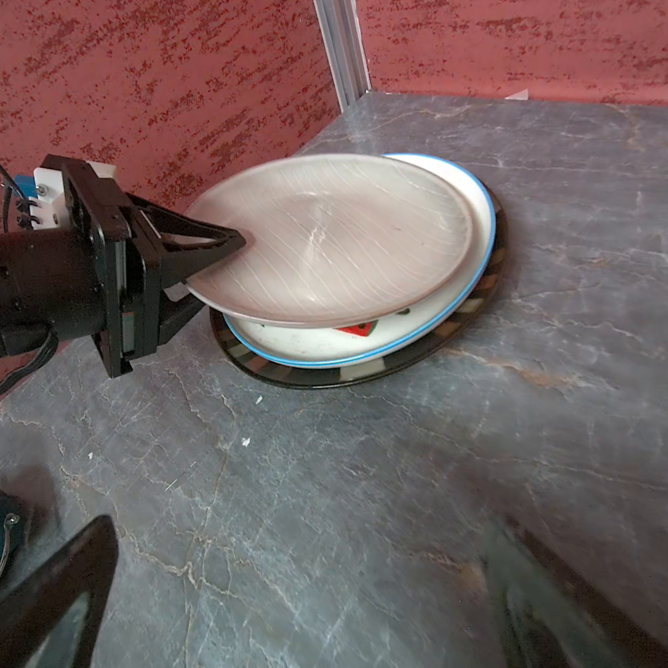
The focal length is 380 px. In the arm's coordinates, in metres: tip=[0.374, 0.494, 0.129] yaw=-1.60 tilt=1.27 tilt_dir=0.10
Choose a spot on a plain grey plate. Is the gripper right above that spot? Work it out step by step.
Plain grey plate: pixel (333, 236)
Spot straight below the gripper: (381, 617)
Offset right in the image ≈ 0.010 m, ignoring height (the point only appears left of the landing spot because of the viewpoint)
Offset up in the image ≈ 0.207 m
Image right, in the arm's axes = (cos(yaw), sin(yaw)) = (cos(-1.60), sin(-1.60)) = (-0.029, -1.000)
Image up, in the arm's axes = (-sin(yaw), cos(yaw)) = (1.000, -0.029)
Move = offset right * image right + offset up * image up = 0.010 * (-0.029, -1.000) + 0.207 * (1.000, -0.029) = (0.207, -0.016) m
Goal = tip + move = (0.374, 0.494) + (0.207, -0.016) = (0.581, 0.478) m
Distance to move = sqrt(0.207^2 + (-0.016)^2) = 0.208 m
Lined up (within 0.02 m)? 0.208 >= 0.02, so no
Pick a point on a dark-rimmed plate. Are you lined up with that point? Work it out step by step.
Dark-rimmed plate: pixel (345, 376)
Spot straight below the gripper: (381, 617)
Offset right in the image ≈ 0.003 m
Offset up in the image ≈ 0.102 m
Image right, in the arm's axes = (cos(yaw), sin(yaw)) = (cos(-1.60), sin(-1.60)) = (-0.029, -1.000)
Image up, in the arm's axes = (-sin(yaw), cos(yaw)) = (1.000, -0.029)
Move = offset right * image right + offset up * image up = 0.003 * (-0.029, -1.000) + 0.102 * (1.000, -0.029) = (0.102, -0.006) m
Goal = tip + move = (0.374, 0.494) + (0.102, -0.006) = (0.476, 0.488) m
Distance to move = sqrt(0.102^2 + (-0.006)^2) = 0.102 m
Lined up (within 0.02 m)? 0.102 >= 0.02, so no
